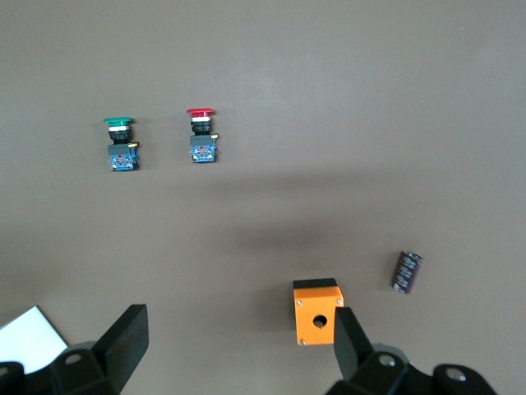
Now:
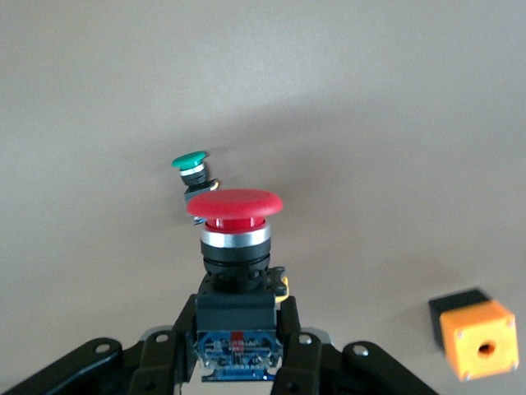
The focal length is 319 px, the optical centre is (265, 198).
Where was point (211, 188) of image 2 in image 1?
[129, 145]
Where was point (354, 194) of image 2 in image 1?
[241, 177]
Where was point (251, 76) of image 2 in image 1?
[177, 70]
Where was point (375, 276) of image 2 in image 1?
[251, 249]
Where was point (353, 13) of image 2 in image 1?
[257, 41]
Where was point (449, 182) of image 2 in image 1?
[317, 183]
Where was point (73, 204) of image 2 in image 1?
[26, 138]
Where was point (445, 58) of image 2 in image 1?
[320, 86]
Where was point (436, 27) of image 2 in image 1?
[315, 63]
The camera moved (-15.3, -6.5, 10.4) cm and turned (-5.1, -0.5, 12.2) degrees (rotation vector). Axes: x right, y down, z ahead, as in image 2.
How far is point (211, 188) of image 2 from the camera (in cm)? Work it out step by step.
Match in image 1: (129, 145)
Lens distortion: small
Corrected for the turn = (129, 145) rotated by (5.1, 0.5, -12.2) degrees = (119, 146)
Shift in x = 119 - 211 = -92 px
Pixels from centre = 119 - 265 = -146 px
Depth = (focal length * move right - pixels from centre * move ahead) / shift = (319 * (-15.3) - (-146) * 10.4) / (-92) = (-4880.7 - (-1518.4)) / (-92) = -3362.3 / (-92) = 36.5 cm
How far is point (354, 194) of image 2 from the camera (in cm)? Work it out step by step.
Match in image 1: (241, 177)
Lens distortion: small
Corrected for the turn = (241, 177) rotated by (5.1, 0.5, -12.2) degrees = (237, 154)
Shift in x = 237 - 354 = -117 px
Pixels from centre = 237 - 265 = -28 px
Depth = (focal length * move right - pixels from centre * move ahead) / shift = (319 * (-15.3) - (-28) * 10.4) / (-117) = (-4880.7 - (-291.2)) / (-117) = -4589.5 / (-117) = 39.2 cm
